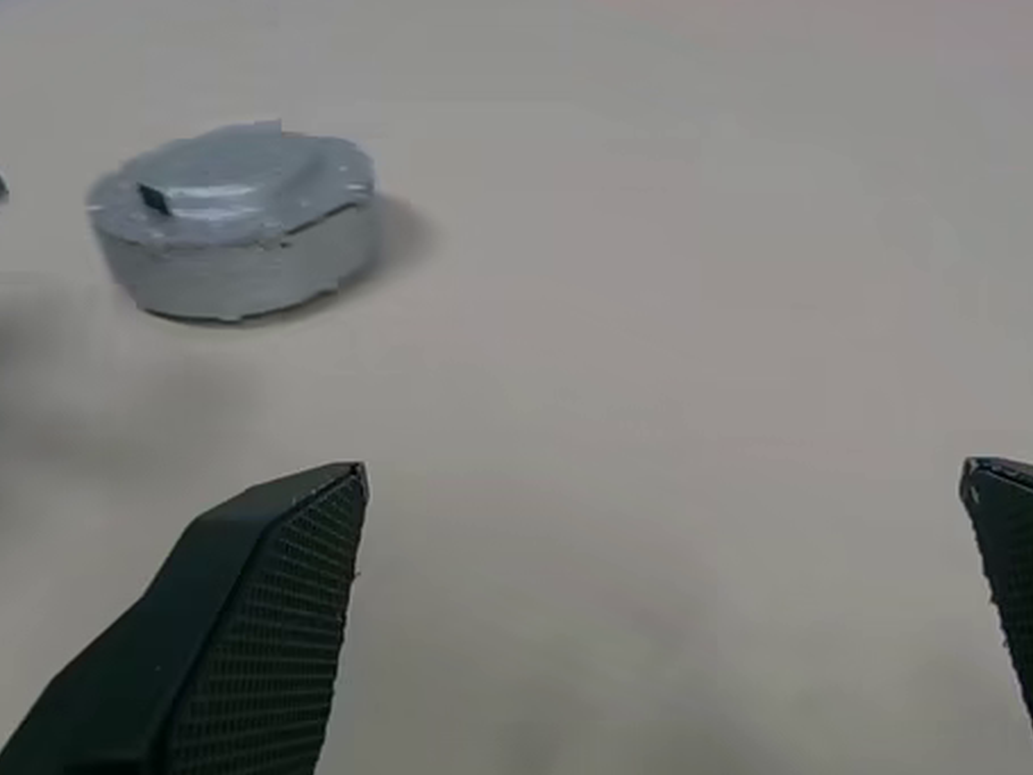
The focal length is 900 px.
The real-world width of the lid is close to 8 cm.
